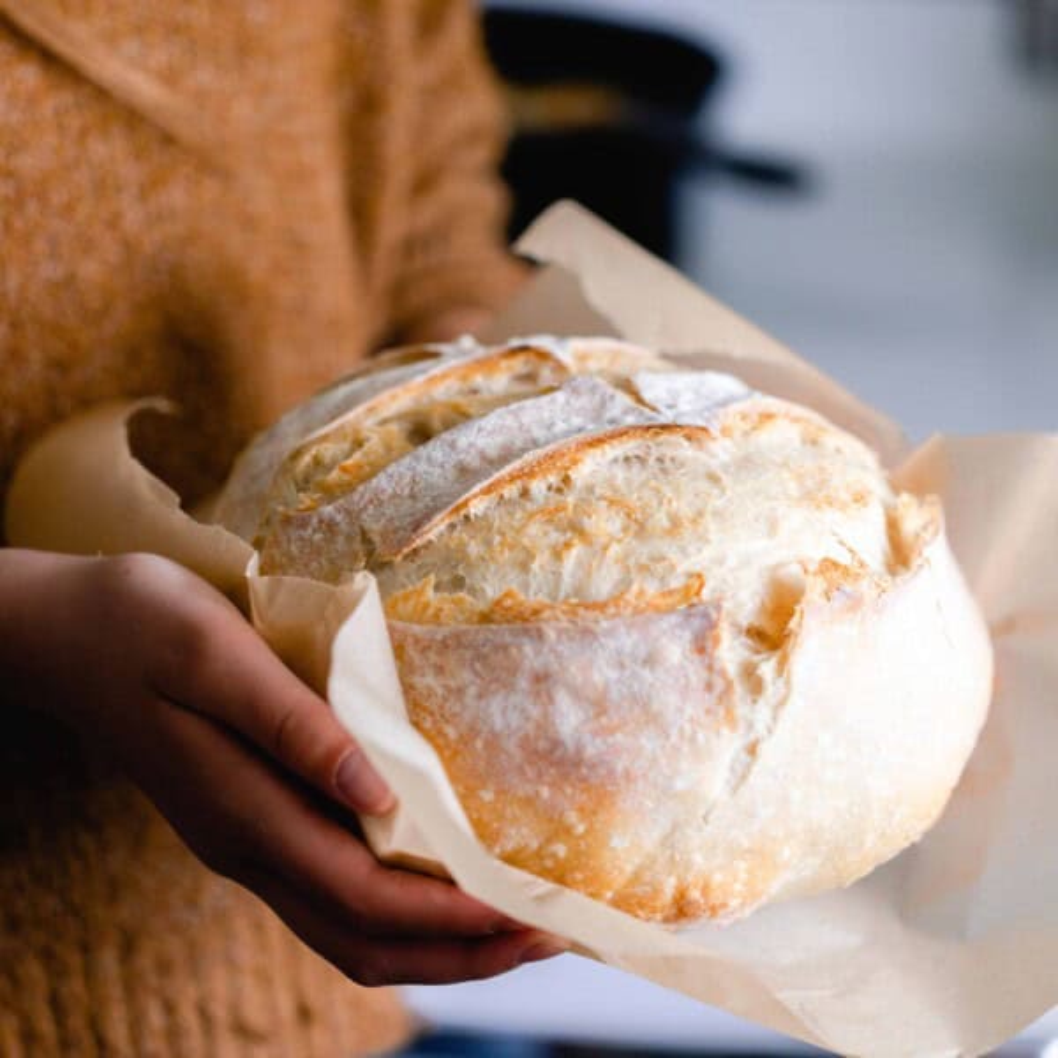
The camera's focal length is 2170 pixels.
Pixel (976, 670) has a depth from the camera of 63.0 cm.
In this image, the depth of pixel (699, 783) is roughly 56.3 cm.
The loaf of bread at (637, 614) has a depth from the camera of 56.4 cm.
The depth of pixel (404, 598) is 57.7 cm.
